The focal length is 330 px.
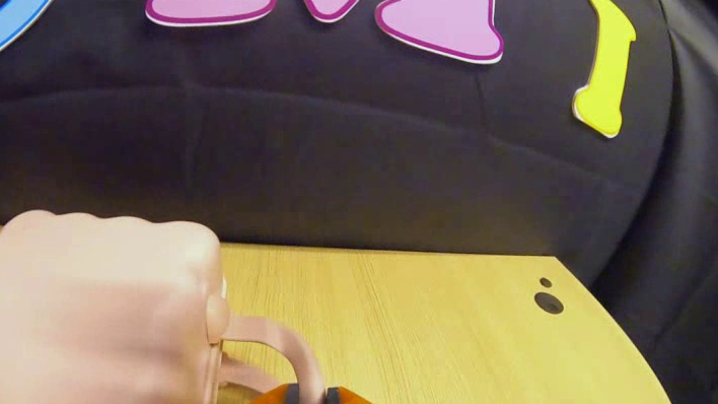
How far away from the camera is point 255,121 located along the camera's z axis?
0.316 meters

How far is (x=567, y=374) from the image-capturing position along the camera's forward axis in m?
0.304

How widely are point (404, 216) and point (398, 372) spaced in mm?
227

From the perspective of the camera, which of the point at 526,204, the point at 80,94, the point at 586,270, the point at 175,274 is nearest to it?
the point at 175,274

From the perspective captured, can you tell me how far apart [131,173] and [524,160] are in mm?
502

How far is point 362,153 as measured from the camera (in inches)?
14.45

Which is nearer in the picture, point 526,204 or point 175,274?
point 175,274

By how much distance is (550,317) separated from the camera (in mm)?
412

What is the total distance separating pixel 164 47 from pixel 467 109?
32.6cm

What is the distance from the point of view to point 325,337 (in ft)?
1.037

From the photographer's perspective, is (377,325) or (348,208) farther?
(348,208)

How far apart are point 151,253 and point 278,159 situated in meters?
0.188

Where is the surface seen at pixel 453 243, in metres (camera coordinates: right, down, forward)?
(0.147, 0.068, 0.490)

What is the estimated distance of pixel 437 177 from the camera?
40.6cm

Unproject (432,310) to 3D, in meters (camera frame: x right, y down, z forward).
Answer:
(0.096, 0.152, 0.390)

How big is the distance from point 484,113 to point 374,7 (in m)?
0.185

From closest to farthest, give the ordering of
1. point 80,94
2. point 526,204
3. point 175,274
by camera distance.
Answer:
point 175,274 → point 80,94 → point 526,204

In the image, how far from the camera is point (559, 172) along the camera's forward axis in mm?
439

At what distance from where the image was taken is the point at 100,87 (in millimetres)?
239

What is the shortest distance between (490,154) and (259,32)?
1.021 ft

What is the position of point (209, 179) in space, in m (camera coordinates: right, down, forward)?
(-0.169, -0.033, 0.348)

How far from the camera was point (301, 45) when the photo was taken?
0.277 m

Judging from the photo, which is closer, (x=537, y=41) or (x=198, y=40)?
(x=198, y=40)
